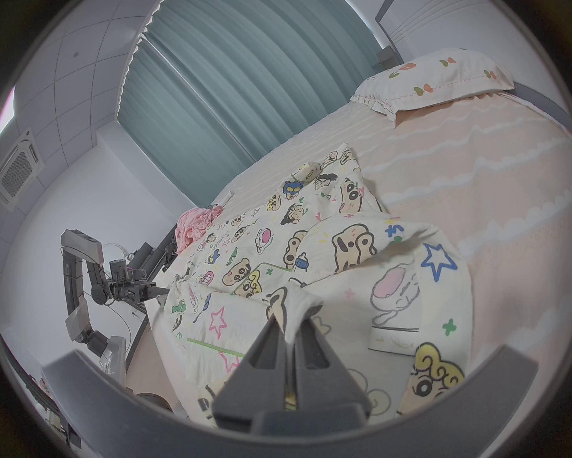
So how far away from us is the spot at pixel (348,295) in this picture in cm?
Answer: Relative to the camera, the spot at pixel (348,295) sits at a depth of 10.9 centimetres.
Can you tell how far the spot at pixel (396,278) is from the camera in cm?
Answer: Relative to the camera, the spot at pixel (396,278) sits at a depth of 9.2 centimetres.
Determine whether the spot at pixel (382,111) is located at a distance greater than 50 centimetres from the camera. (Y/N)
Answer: N
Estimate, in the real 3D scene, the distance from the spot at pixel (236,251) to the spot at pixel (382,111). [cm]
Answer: As the crow flies, the spot at pixel (236,251) to the spot at pixel (382,111) is 48.0 centimetres.
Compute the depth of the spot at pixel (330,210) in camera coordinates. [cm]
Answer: The camera sees the spot at pixel (330,210) at a depth of 18.4 centimetres.
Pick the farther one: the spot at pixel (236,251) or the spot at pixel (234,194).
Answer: Looking at the spot at pixel (236,251) and the spot at pixel (234,194), the one further back is the spot at pixel (234,194).
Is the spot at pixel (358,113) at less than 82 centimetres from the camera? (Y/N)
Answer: Y
